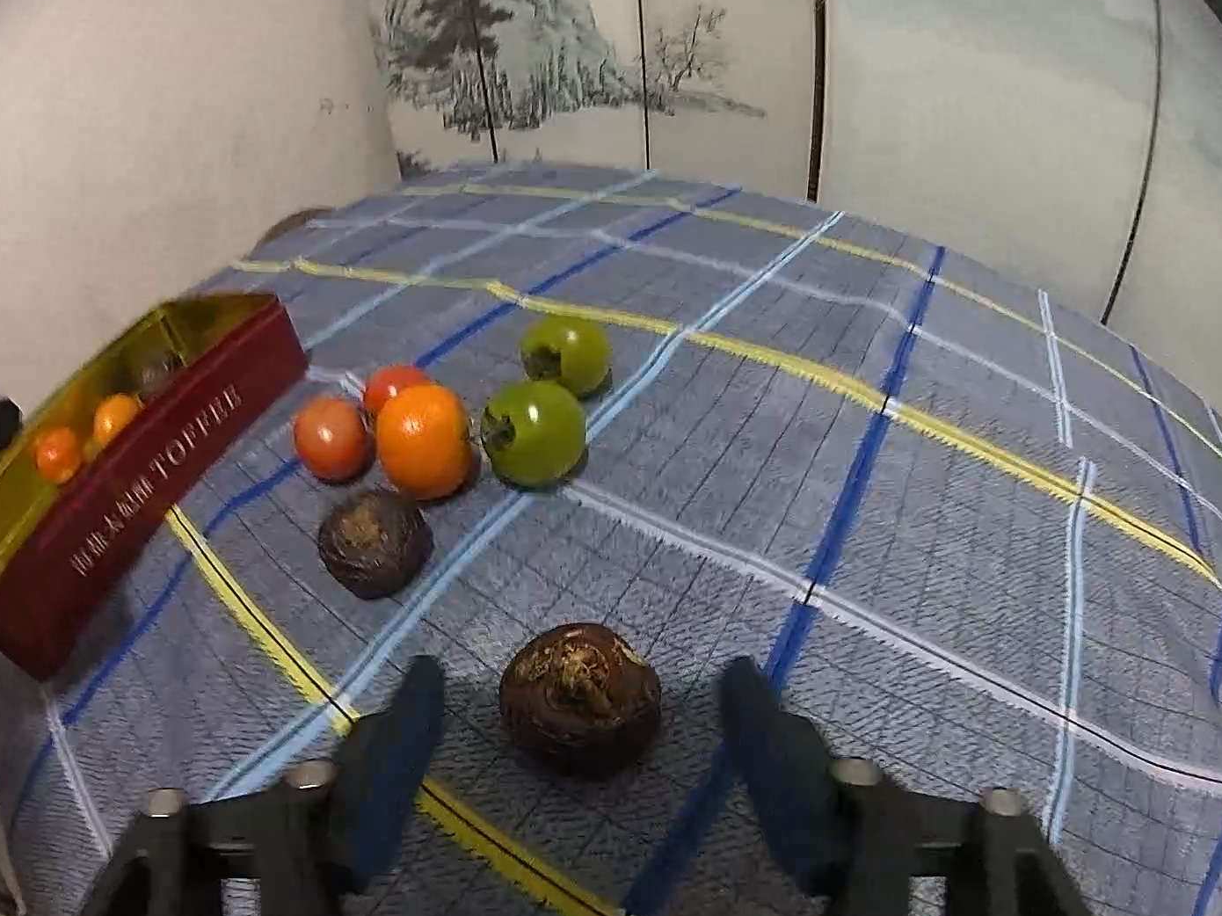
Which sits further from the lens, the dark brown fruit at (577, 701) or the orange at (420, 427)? orange
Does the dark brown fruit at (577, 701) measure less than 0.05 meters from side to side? yes
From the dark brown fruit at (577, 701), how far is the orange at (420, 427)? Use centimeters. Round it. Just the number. 10
